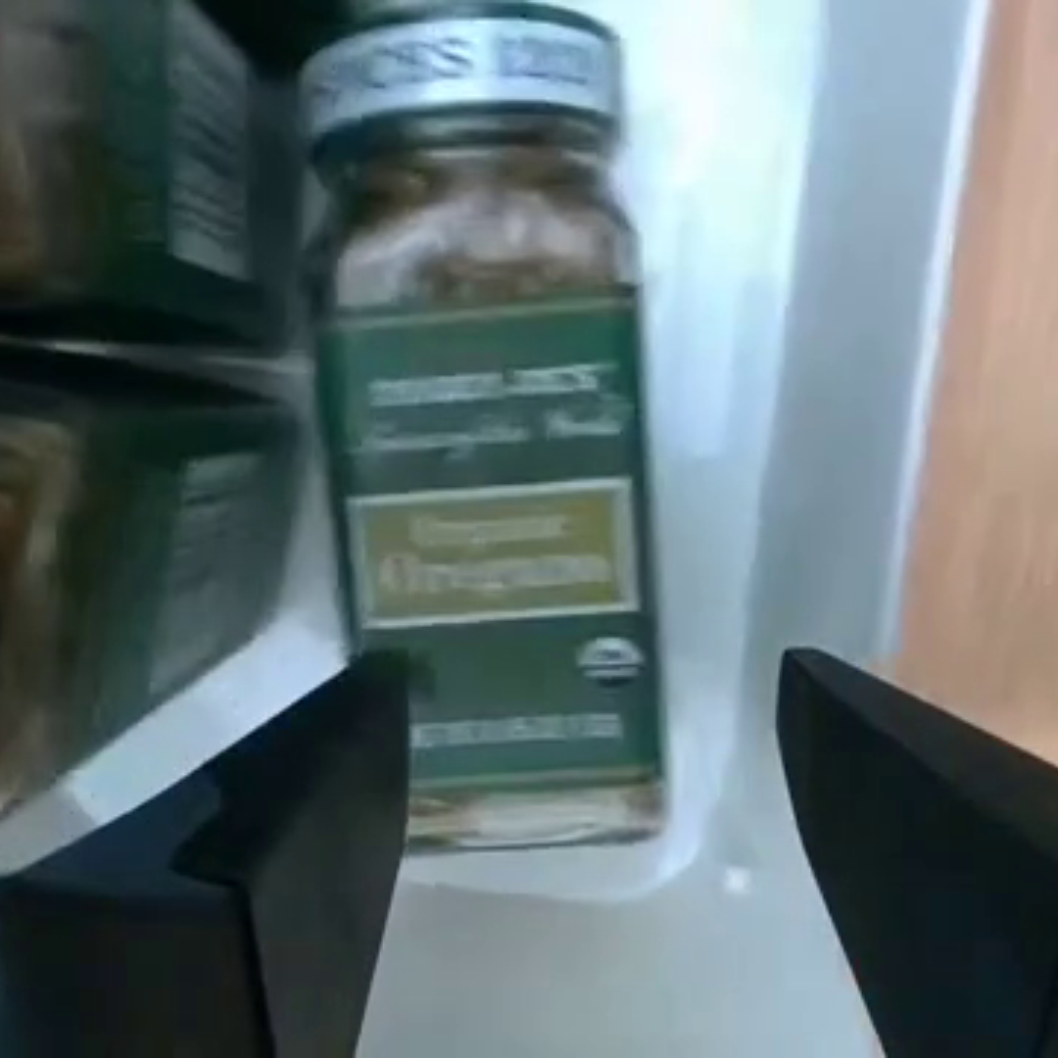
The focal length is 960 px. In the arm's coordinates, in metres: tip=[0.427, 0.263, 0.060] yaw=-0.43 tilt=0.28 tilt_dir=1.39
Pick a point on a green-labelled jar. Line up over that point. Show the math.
Green-labelled jar: at (489, 501)
Spot straight below the gripper: (596, 684)
Error right in the picture: about -0.013 m
Error up in the picture: about 0.023 m
Picture right, in the arm's axes = (cos(yaw), sin(yaw)) = (cos(-0.43), sin(-0.43)) = (0.909, -0.417)
Picture up, in the arm's axes = (-sin(yaw), cos(yaw)) = (0.417, 0.909)
Move = error right * picture right + error up * picture up = -0.013 * (0.909, -0.417) + 0.023 * (0.417, 0.909) = (-0.002, 0.026) m
New position = tip + move = (0.427, 0.263) + (-0.002, 0.026) = (0.425, 0.289) m
Distance to move = sqrt((-0.002)^2 + 0.026^2) = 0.026 m
Already lined up (within 0.02 m)? 0.026 >= 0.02, so no
